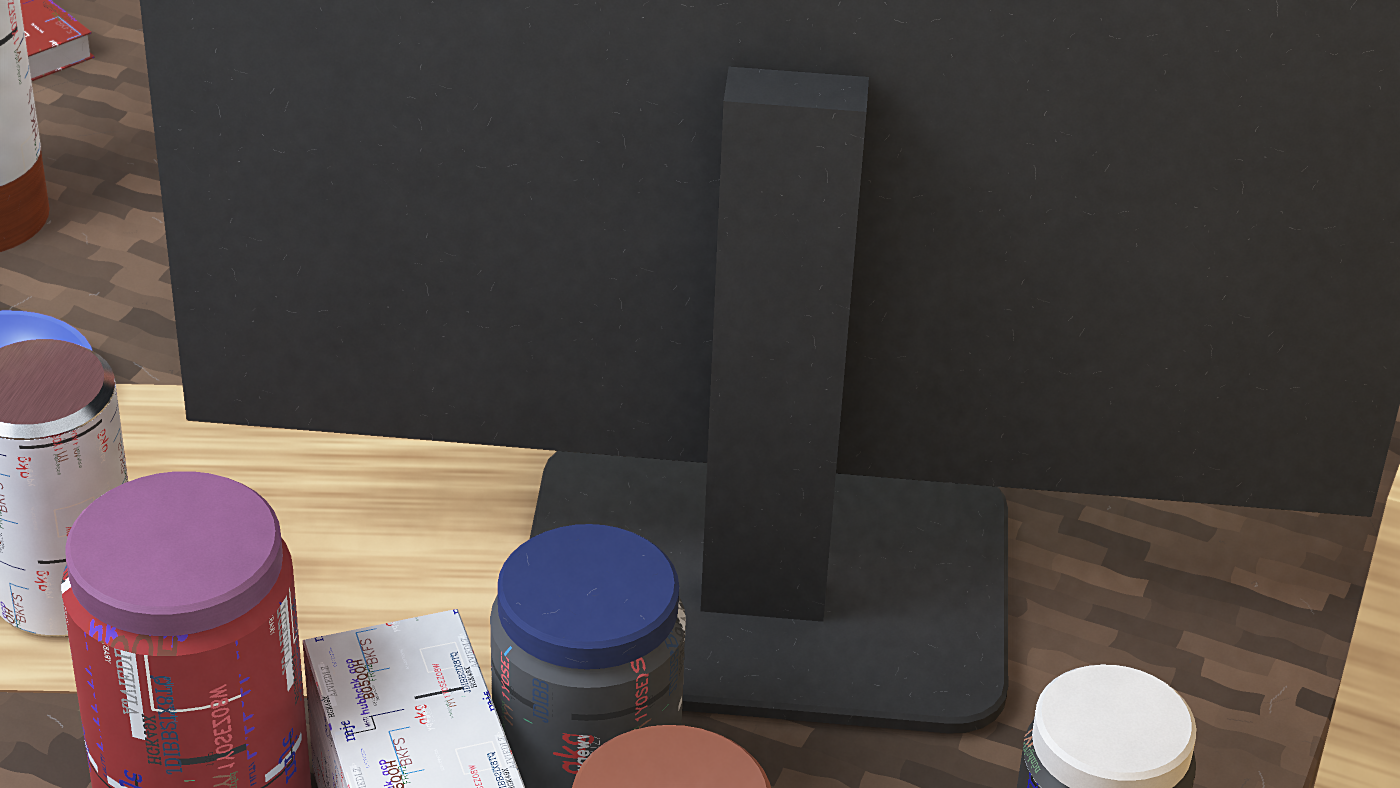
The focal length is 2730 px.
Find the distance between the jar at (185, 637) and the camera. Measure in cm. Reply in plain English. -> The depth of the jar at (185, 637) is 101.4 cm.
I want to know how far the monitor at (803, 281) is from the camera. Measure in cm. Reply in plain English. -> The monitor at (803, 281) is at a depth of 109.8 cm.
Looking at this photo, what's the depth of point (827, 665), in cm? Reply in plain English. -> The distance between the lens and point (827, 665) is 119.4 cm.
How much is the distance from the can at (50, 469) to the monitor at (803, 281), in cm? Reply in plain English. -> The straight-line distance between the can at (50, 469) and the monitor at (803, 281) is 32.6 cm.
For my depth test, please say which of point (381, 655) and point (93, 237) is the farther object. Reply in plain English. -> Of point (381, 655) and point (93, 237), the one with the larger depth is point (93, 237).
Please tell me the depth of the can at (50, 469) as seen from the camera. Measure in cm. Reply in plain English. -> The distance between the lens and the can at (50, 469) is 114.1 cm.
From the camera, how far is point (774, 207), in cm? Reply in plain English. -> Seen from the camera, point (774, 207) lies at a depth of 107.7 cm.
At what distance from the camera does point (719, 472) appear, in cm? Reply in plain English. -> The range from the camera to point (719, 472) is 116.6 cm.
